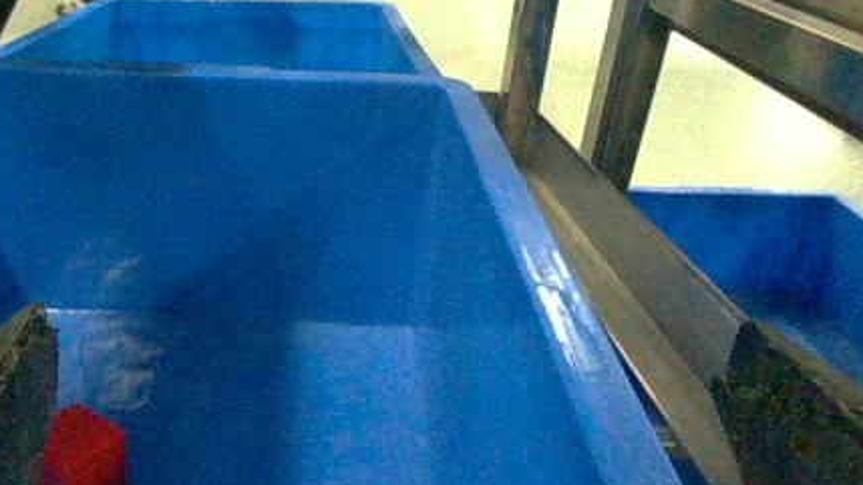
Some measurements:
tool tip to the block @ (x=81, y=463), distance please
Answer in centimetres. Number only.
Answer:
30.6
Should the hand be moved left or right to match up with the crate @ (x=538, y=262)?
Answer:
right
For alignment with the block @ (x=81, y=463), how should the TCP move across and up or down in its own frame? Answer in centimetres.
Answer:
11.8 to the left, 22.9 down
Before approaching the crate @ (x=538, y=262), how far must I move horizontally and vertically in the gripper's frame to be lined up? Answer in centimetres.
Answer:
6.3 to the right, 9.7 down
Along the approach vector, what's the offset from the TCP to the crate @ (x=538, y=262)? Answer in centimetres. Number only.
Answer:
14.2
